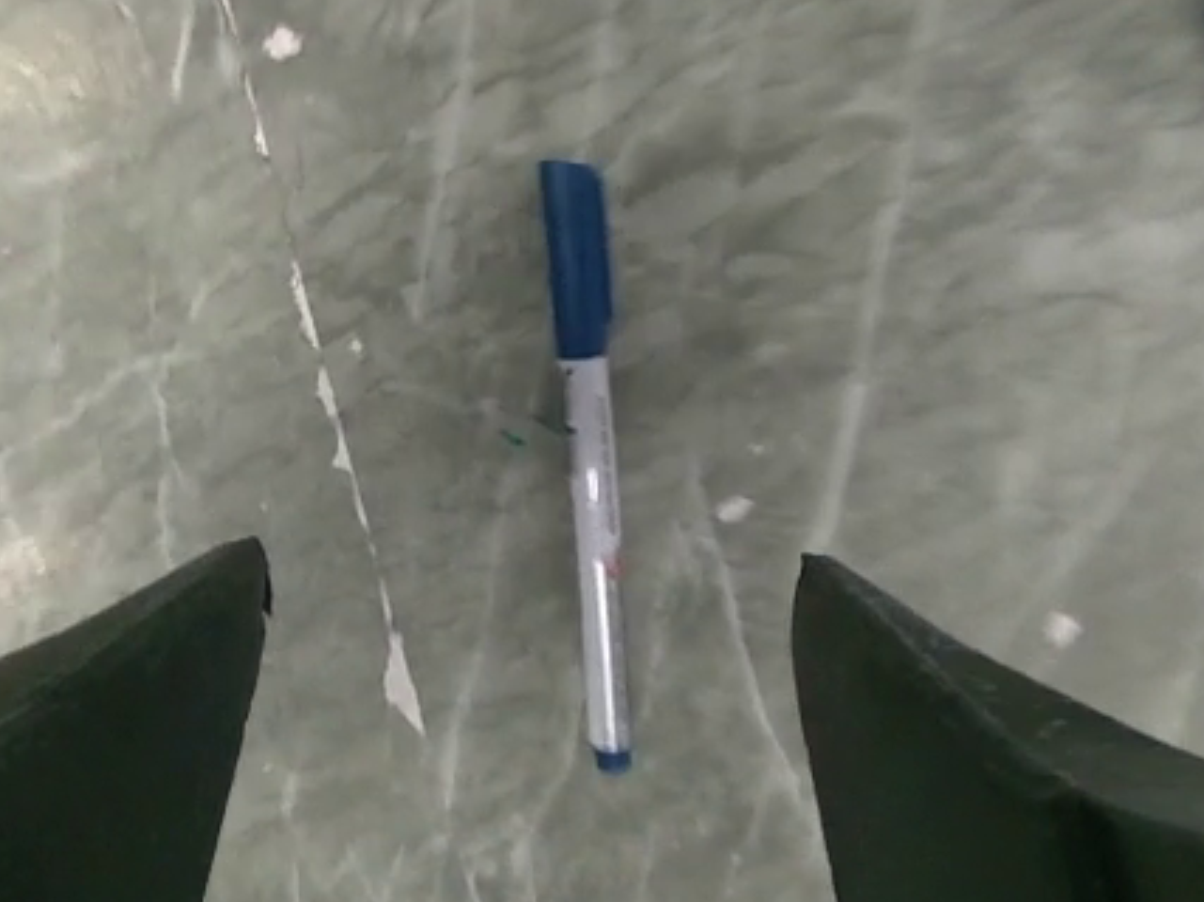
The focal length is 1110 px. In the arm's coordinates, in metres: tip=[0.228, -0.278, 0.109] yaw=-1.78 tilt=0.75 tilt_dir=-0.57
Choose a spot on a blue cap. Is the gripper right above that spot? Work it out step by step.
Blue cap: pixel (570, 193)
Spot straight below the gripper: (411, 441)
Error right in the picture ~ 0.034 m
Error up in the picture ~ 0.053 m
Picture right, in the arm's axes = (cos(yaw), sin(yaw)) = (cos(-1.78), sin(-1.78)) = (-0.208, -0.978)
Picture up, in the arm's axes = (-sin(yaw), cos(yaw)) = (0.978, -0.208)
Move = error right * picture right + error up * picture up = 0.034 * (-0.208, -0.978) + 0.053 * (0.978, -0.208) = (0.045, -0.044) m
Goal = tip + move = (0.228, -0.278) + (0.045, -0.044) = (0.273, -0.322) m
Distance to move = sqrt(0.045**2 + (-0.044)**2) = 0.063 m
Lined up (within 0.02 m)? 0.063 >= 0.02, so no
